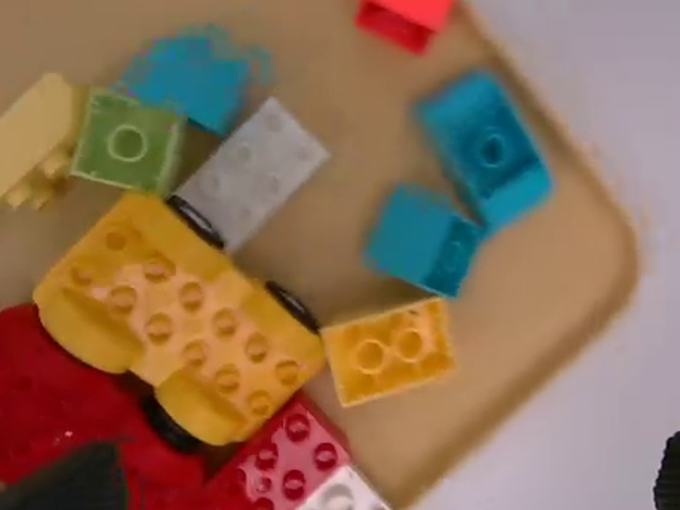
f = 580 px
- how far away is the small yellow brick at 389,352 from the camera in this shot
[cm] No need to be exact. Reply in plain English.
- The depth of the small yellow brick at 389,352 is 23cm.
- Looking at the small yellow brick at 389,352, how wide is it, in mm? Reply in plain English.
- The small yellow brick at 389,352 is approximately 32mm in width.
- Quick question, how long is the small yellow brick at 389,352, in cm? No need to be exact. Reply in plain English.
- The span of the small yellow brick at 389,352 along its longest direction is 5cm.
